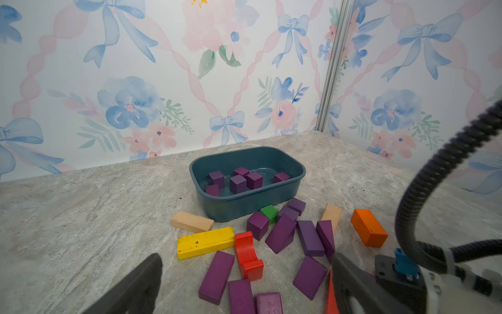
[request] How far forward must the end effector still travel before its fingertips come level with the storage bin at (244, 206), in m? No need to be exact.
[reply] 0.19 meters from the fingertips.
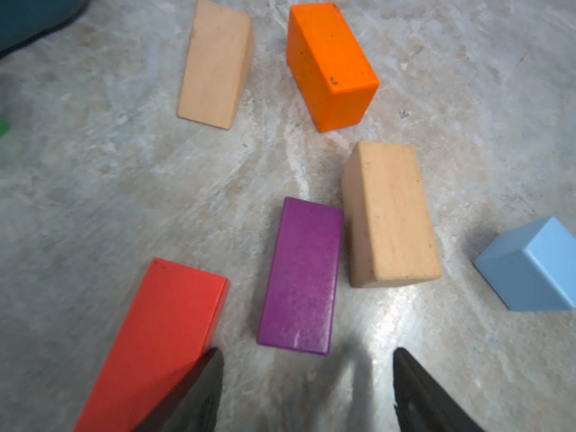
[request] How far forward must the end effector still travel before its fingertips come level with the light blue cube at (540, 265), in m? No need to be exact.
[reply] 0.02 meters from the fingertips.
